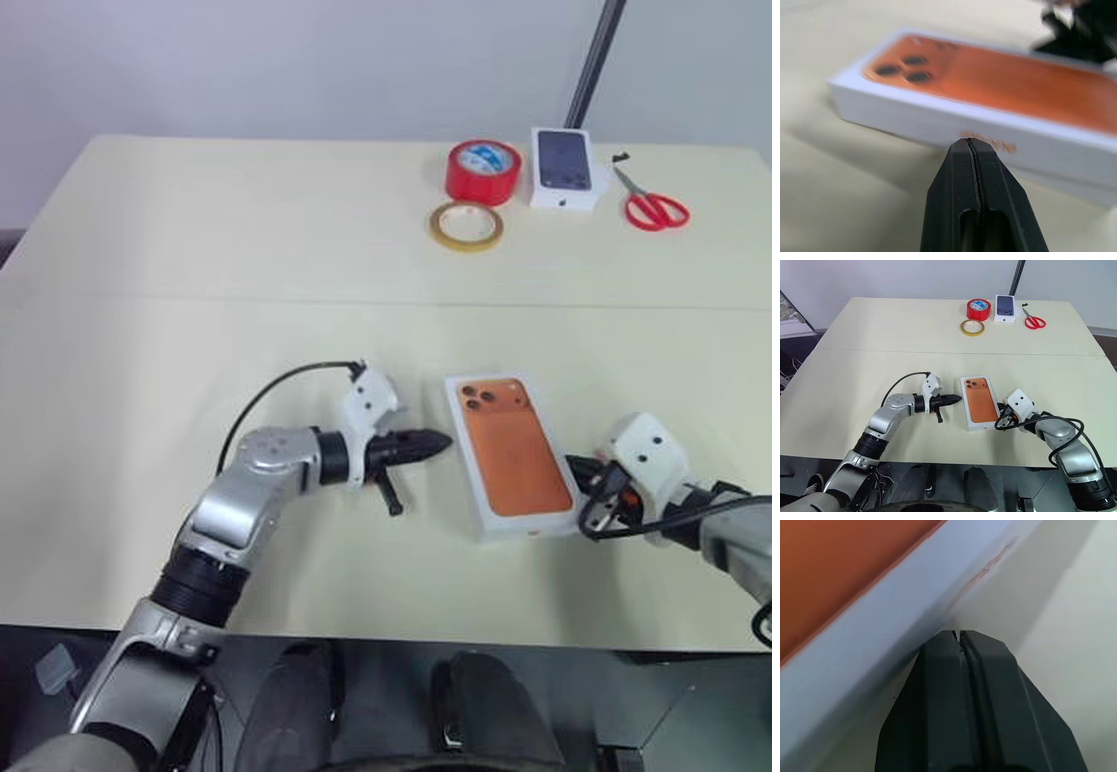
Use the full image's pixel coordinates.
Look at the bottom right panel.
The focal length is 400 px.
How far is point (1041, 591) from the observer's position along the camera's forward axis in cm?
12.3

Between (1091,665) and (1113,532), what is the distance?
53mm

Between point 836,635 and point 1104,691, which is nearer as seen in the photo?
point 836,635

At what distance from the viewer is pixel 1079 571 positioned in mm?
130

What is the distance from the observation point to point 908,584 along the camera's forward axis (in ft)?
0.235

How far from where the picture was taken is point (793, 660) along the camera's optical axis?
6.3 centimetres

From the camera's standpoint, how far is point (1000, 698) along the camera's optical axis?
6.7cm

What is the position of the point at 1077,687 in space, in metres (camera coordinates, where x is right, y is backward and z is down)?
(0.035, -0.113, 0.011)

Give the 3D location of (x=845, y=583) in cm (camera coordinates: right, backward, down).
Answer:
(-2.0, -7.7, -1.2)

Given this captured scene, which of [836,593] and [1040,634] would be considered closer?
[836,593]

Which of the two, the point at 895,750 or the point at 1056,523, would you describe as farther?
the point at 1056,523

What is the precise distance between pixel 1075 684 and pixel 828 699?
73mm

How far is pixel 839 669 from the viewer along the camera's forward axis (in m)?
0.066

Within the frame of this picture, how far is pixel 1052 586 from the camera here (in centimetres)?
12.5

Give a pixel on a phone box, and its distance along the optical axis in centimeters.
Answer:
(908,606), 7.2 centimeters

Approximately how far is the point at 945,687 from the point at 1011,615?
0.182ft

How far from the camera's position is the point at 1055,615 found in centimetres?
12.1
